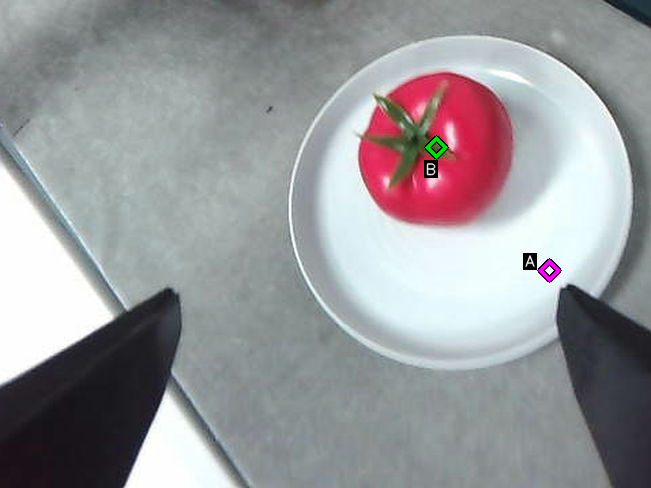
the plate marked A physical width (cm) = 18.5
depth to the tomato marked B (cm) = 28.9
